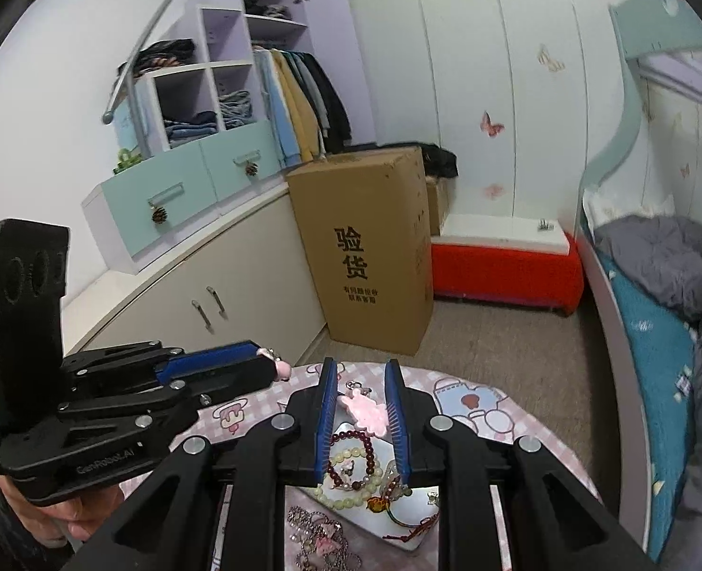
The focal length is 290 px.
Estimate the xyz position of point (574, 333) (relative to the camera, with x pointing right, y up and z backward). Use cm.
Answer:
(109.7, -22.4, -111.2)

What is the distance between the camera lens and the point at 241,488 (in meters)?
0.05

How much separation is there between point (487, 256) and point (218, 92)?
4.465ft

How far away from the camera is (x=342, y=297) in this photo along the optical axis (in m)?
1.26

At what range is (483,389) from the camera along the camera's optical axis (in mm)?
289

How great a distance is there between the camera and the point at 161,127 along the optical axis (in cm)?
66.8

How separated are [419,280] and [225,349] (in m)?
1.07

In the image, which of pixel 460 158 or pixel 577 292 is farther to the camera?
pixel 460 158

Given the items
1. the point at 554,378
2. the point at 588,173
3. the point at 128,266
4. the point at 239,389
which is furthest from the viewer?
the point at 588,173

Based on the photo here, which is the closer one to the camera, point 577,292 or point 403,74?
point 577,292

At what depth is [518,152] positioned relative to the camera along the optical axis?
119.4cm

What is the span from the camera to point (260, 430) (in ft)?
0.24

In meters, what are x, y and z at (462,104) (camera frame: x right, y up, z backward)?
(0.549, 0.910, -1.181)

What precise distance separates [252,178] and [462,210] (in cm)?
111.0

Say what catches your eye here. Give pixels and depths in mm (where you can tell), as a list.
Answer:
- shiny tray [408,521]: 189 mm
- dark red bead bracelet [360,460]

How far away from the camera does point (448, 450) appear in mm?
66

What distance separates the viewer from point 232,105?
934 mm

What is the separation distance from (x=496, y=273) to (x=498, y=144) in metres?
0.67
